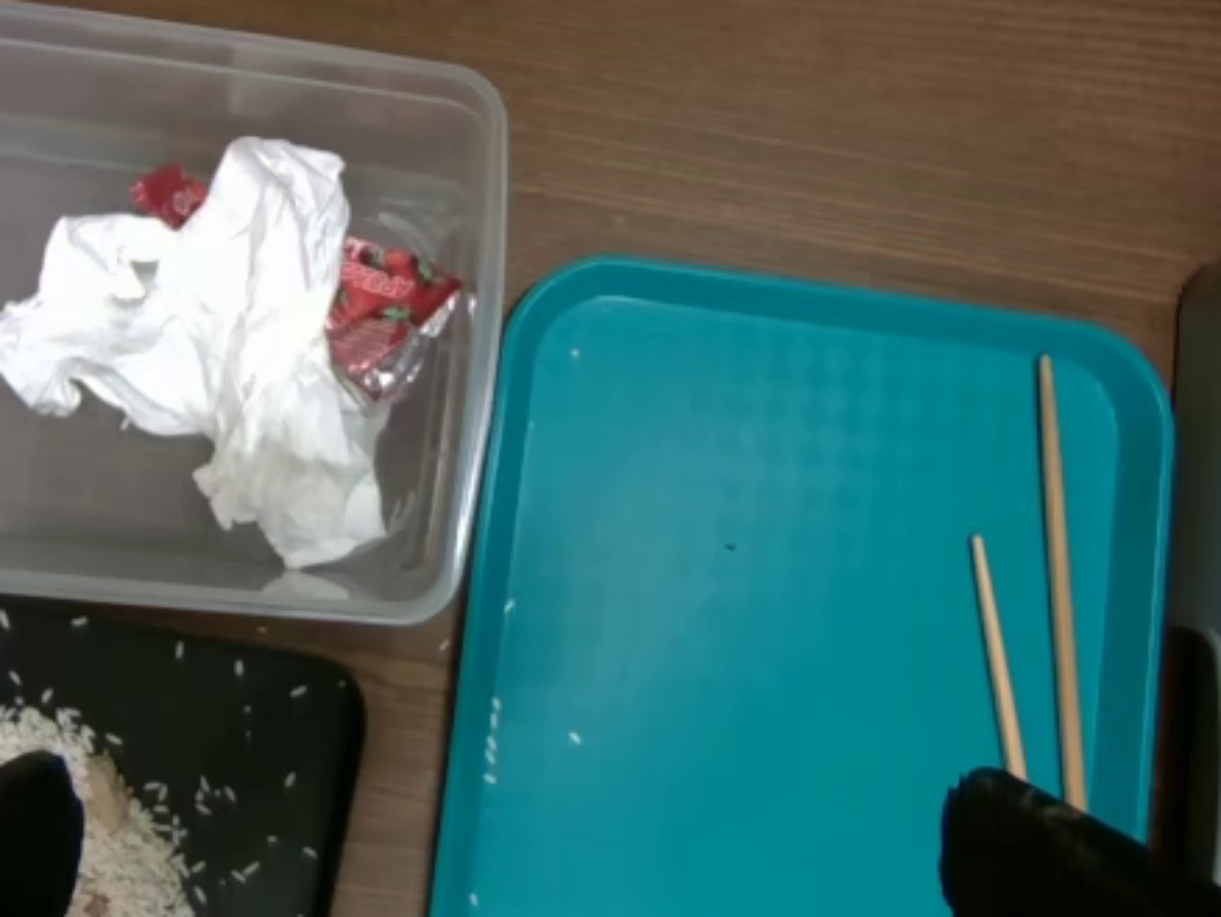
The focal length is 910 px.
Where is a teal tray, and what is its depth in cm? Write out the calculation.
Location: (765, 441)
Edge pixels: (469, 613), (1152, 694)
Apparent size = √((1152 − 469)² + (694 − 613)²) = 688 px
True size ≈ 30.3 cm
Distance = focal length × true size / apparent size = 910 × 30.3 / 688 = 40.1 cm
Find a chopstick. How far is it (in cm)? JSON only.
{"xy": [979, 556], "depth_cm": 40.4}
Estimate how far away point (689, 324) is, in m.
0.404
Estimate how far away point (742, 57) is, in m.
0.416
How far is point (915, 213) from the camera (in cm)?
41.8
